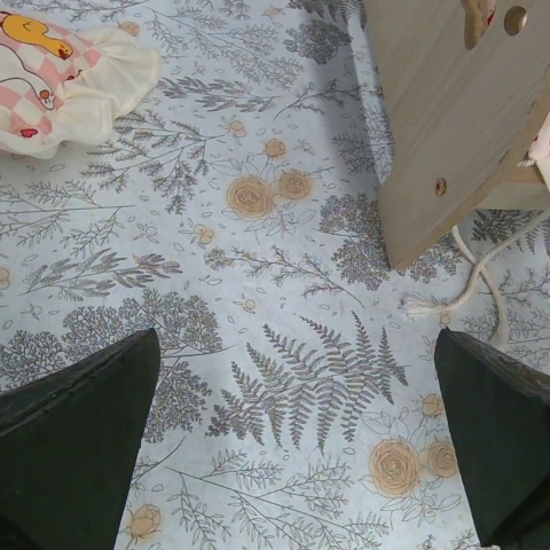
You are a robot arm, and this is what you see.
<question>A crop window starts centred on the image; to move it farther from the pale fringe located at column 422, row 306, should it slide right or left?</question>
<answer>left</answer>
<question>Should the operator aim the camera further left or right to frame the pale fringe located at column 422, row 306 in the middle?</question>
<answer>right</answer>
